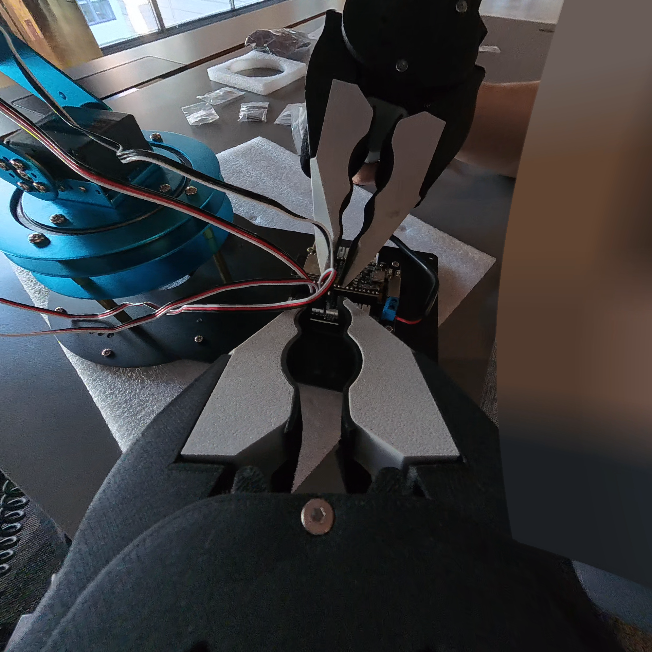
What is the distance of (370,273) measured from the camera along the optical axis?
0.567ft

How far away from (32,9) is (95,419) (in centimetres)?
327.4

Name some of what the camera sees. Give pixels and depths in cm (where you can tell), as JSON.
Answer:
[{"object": "small black circuit board", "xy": [374, 278], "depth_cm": 16.6}, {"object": "white foam block", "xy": [257, 70]}, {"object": "white foam sheet", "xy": [268, 169], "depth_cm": 30.2}, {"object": "black base plate", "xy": [416, 331], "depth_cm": 18.2}]

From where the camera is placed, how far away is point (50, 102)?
0.393ft

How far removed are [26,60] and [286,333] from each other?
182 millimetres

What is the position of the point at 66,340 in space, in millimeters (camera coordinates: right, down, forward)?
(-167, 9, 177)

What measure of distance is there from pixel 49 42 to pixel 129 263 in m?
3.26

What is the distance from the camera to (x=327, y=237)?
149 mm

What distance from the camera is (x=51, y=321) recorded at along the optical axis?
186 mm

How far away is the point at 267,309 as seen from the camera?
141 mm

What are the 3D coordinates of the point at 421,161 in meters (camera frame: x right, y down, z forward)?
(0.051, -0.089, 0.147)

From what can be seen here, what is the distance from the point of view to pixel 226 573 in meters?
0.04

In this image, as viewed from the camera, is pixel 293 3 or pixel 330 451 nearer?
pixel 330 451

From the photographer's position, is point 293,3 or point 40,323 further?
point 293,3

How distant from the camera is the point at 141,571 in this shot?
0.144 ft

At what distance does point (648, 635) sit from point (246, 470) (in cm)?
143.2

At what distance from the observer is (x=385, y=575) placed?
4.3 centimetres

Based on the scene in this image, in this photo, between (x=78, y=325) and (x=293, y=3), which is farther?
(x=293, y=3)
